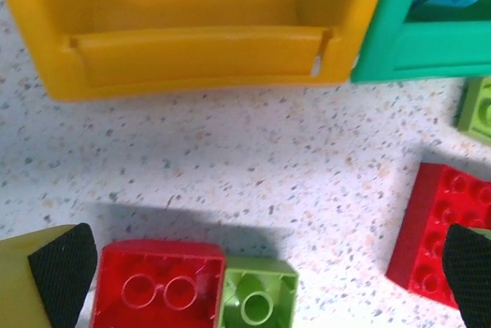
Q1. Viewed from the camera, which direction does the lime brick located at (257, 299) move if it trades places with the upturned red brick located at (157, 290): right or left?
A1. left

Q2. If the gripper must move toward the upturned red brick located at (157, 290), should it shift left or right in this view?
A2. left

